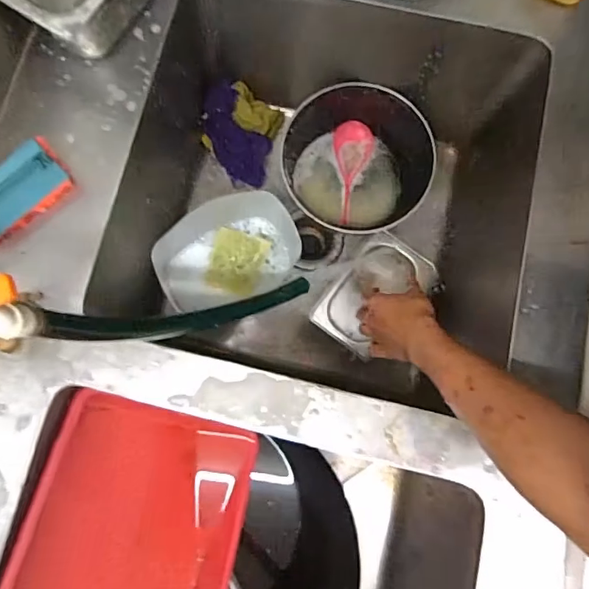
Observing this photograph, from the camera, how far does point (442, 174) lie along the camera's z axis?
85.6cm

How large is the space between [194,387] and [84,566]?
0.900ft

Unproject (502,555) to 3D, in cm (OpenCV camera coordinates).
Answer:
(20.1, 25.2, 49.3)

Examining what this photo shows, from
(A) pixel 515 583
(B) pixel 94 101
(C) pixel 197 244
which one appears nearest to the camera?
(A) pixel 515 583

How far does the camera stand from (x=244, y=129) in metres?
0.80

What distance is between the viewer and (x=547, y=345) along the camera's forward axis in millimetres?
510

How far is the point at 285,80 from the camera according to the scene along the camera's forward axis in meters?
0.76

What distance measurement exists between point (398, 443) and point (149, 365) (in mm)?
263

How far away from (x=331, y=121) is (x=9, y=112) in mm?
487

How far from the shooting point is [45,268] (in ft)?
1.65

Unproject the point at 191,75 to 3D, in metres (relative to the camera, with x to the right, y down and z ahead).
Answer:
(-0.161, -0.344, 0.731)

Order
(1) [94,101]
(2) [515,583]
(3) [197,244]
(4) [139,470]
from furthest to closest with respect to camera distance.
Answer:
(3) [197,244]
(4) [139,470]
(1) [94,101]
(2) [515,583]

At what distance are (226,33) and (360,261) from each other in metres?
0.38

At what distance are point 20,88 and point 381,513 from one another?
82.2 centimetres

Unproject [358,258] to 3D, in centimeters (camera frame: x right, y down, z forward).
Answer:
(9.7, -5.5, 74.0)

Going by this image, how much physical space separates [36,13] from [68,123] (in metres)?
0.12

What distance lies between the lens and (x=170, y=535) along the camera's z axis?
64.5 centimetres

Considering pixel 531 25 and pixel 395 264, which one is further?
pixel 395 264

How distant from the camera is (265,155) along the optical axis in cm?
82.2

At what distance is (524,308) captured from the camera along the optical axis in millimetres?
526

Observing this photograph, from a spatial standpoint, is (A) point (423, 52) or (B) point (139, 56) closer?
(B) point (139, 56)

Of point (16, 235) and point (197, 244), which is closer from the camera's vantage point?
point (16, 235)

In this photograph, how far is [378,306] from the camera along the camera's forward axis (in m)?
0.60
